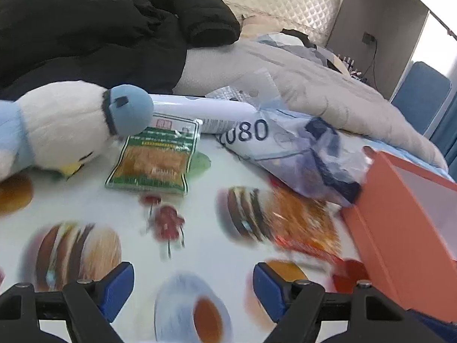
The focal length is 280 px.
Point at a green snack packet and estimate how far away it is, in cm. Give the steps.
Pixel: (156, 159)
Opposite edges: (122, 149), (191, 160)
Size in the image = √((191 - 122)² + (160 - 149)²) = 70 px
Physical size ≈ 9.4 cm
Depth = focal length × physical size / size in the image = 280 × 9.4 / 70 = 37.6 cm
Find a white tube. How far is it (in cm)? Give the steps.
Pixel: (220, 116)
Opposite edges: (201, 131), (204, 97)
Size in the image = √((204 - 201)² + (131 - 97)²) = 34 px
Physical size ≈ 5.4 cm
Depth = focal length × physical size / size in the image = 280 × 5.4 / 34 = 44.5 cm
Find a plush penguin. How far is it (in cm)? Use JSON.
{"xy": [60, 125], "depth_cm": 25.3}
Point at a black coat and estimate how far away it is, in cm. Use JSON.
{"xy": [51, 27], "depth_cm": 37.1}
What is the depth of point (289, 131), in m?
0.366
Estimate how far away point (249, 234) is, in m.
0.318
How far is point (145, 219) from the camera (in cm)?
29.9
